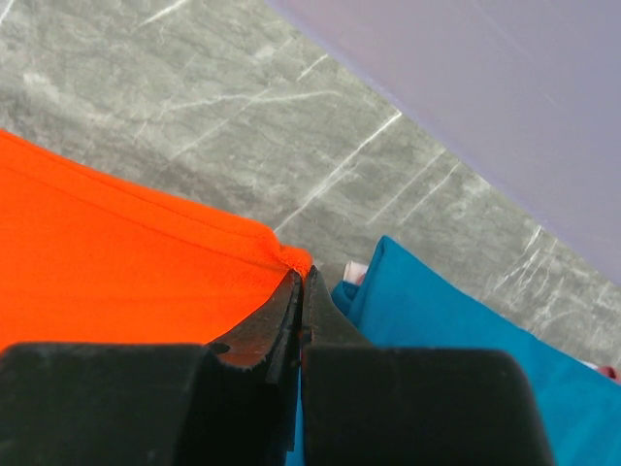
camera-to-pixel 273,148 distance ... 25.3 cm
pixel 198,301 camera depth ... 20.2 cm
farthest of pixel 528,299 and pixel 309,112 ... pixel 528,299
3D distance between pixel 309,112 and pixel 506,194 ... 18.0 cm
